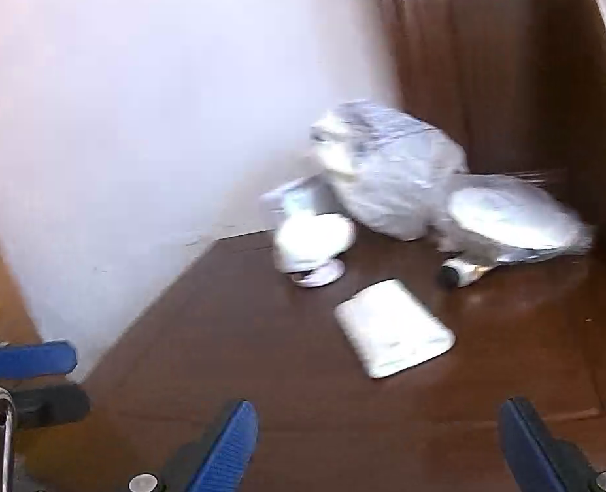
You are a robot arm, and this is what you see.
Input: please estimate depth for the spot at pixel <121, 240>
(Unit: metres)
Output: Approx. 0.627 metres
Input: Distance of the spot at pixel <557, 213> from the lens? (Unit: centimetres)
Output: Approx. 27.6 centimetres
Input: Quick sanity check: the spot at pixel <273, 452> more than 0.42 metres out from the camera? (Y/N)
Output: N
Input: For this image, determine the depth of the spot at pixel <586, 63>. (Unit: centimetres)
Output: Approx. 25.5 centimetres
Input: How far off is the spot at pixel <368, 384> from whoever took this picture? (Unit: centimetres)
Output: Approx. 21.7 centimetres
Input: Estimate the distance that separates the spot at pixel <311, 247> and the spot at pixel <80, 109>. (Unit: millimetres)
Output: Approx. 476 millimetres
